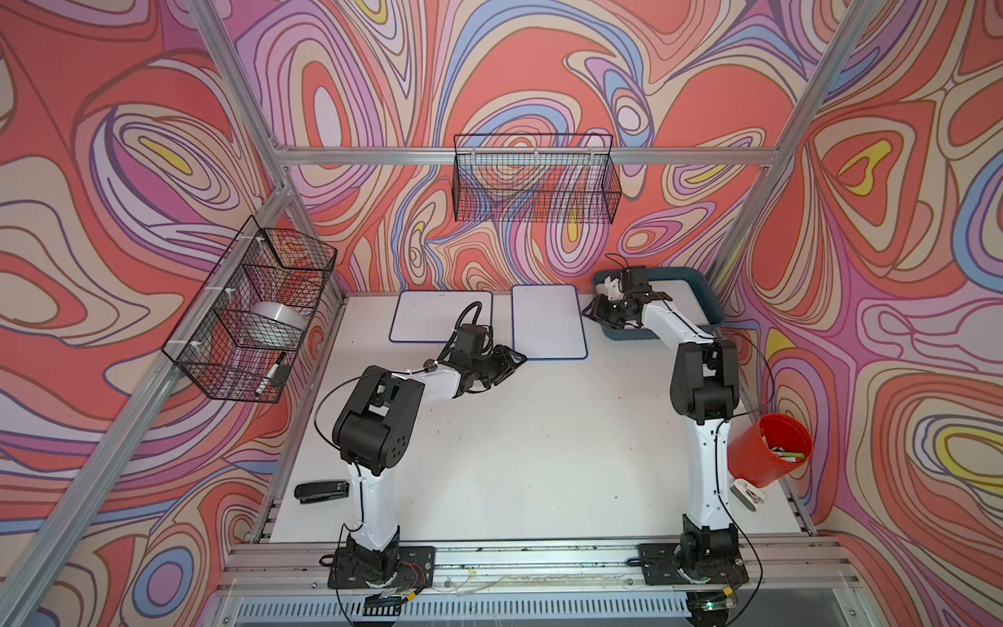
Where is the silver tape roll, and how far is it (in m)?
(268, 325), 0.709 m
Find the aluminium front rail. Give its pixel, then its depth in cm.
(543, 570), 75.5 cm
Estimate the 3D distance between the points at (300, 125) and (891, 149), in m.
1.159
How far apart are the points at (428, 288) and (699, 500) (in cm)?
93.4
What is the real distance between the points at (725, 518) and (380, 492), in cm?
57.4
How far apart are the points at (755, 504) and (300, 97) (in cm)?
129.9
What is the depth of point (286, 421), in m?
0.983
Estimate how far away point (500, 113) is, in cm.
86.6
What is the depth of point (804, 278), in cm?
84.8
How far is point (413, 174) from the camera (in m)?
0.968
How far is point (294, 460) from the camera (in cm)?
89.2
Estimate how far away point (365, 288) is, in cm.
124.5
